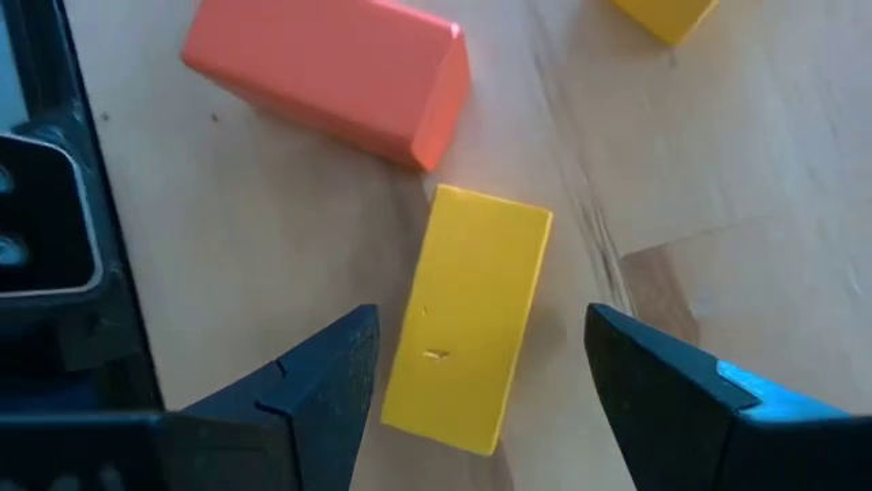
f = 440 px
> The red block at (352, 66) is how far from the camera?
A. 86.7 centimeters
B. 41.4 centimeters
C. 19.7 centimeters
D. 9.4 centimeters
D. 9.4 centimeters
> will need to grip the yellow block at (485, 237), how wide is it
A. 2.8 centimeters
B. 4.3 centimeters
A. 2.8 centimeters
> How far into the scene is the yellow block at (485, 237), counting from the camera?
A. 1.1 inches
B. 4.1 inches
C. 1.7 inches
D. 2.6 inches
B. 4.1 inches
